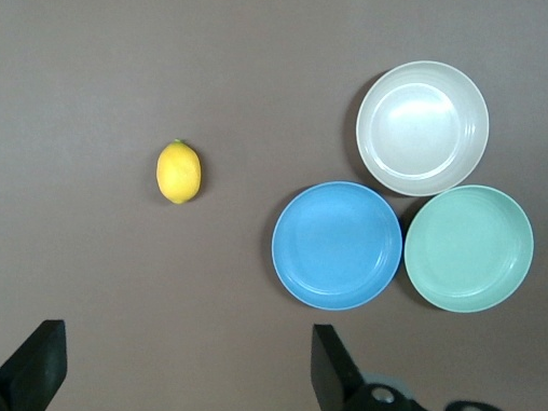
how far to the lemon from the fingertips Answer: Close to 42 cm.
